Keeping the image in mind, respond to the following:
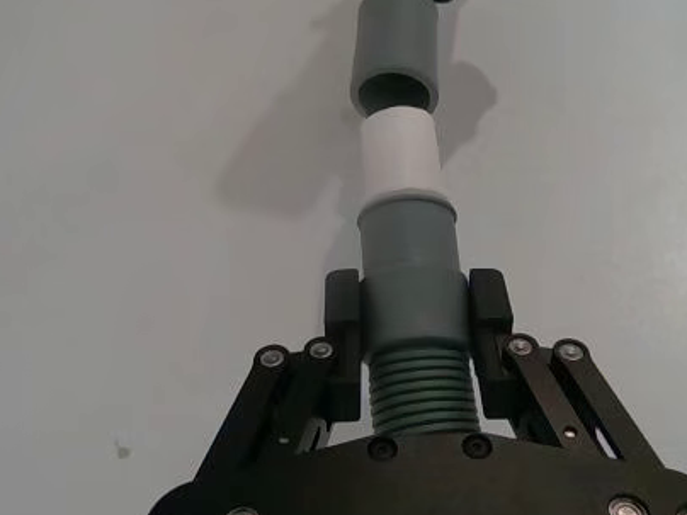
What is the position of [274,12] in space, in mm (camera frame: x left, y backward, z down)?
(44, -420, -156)

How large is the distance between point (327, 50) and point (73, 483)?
0.26m

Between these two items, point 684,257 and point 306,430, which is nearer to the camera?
point 306,430

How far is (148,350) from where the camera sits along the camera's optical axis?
0.30 meters

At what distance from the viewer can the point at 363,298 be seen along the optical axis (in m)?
0.16

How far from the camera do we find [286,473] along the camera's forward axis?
0.12 metres

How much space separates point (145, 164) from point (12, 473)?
0.541 ft

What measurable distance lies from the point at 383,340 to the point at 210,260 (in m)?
0.19

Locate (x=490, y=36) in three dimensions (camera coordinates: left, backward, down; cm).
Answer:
(-8.1, -35.8, -12.2)

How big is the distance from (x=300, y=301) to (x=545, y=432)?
0.18 metres

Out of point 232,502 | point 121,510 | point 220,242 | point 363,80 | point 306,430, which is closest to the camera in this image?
point 232,502

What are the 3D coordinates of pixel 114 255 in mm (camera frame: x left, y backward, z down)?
(111, -337, -1)

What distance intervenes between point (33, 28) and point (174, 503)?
44.8cm

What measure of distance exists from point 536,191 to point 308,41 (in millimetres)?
176

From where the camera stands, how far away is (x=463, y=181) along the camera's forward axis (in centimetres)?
31.7

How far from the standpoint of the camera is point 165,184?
358mm

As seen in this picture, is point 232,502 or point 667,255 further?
point 667,255

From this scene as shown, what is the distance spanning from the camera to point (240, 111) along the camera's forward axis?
0.38m

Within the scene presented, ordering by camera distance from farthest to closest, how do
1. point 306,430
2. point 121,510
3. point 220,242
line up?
point 220,242, point 121,510, point 306,430

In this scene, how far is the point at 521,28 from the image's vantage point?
13.96 inches

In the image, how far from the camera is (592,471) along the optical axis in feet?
0.36

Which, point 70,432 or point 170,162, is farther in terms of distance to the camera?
point 170,162

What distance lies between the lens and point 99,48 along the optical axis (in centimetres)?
43.8
